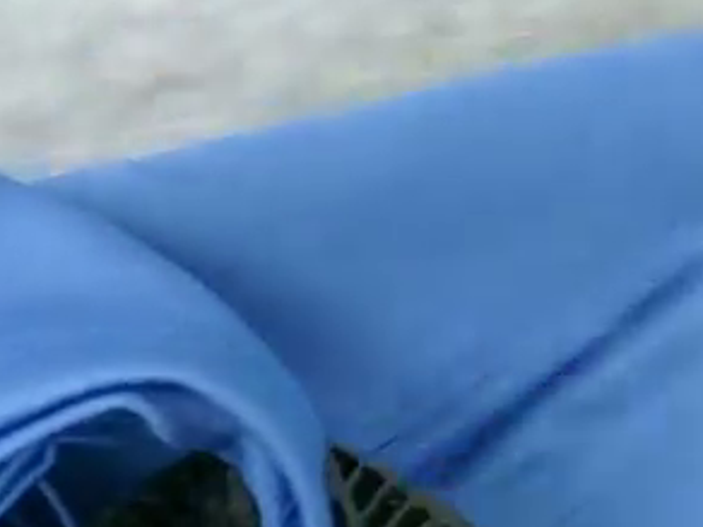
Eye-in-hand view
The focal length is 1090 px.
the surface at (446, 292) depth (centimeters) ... 16.5
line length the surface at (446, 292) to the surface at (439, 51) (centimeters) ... 5.3
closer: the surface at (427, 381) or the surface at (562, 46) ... surface at (427, 381)
